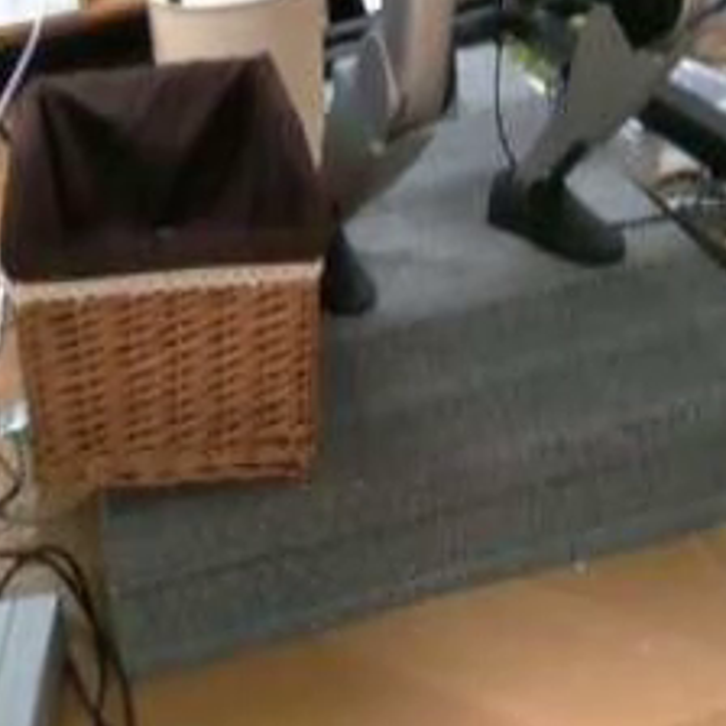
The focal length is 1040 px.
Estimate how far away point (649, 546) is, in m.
1.115
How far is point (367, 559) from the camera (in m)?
1.072
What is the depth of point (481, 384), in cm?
117.1
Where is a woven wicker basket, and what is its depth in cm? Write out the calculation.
Pixel: (170, 380)
Edge pixels: (26, 385), (317, 369)
Span in pixels = sqrt((317 - 26)^2 + (385 - 369)^2) = 291 px
Physical span ≈ 29.1 cm
Depth = focal length * physical span / span in pixels = 1040 * 29.1 / 291 = 104.0 cm
